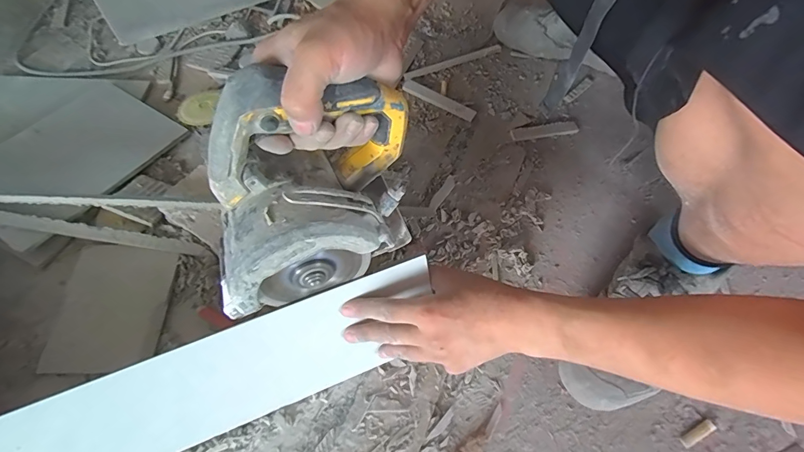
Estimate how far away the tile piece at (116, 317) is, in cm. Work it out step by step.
Endpoints: (36, 372), (178, 255)
True size ≈ 21.6 cm
Size in pixels = √((178 - 36)² + (372 - 255)²) = 184 px
Focal length ≈ 390 px
Distance from the camera = focal length · true size / size in pixels = 390 · 21.6 / 184 = 45.8 cm
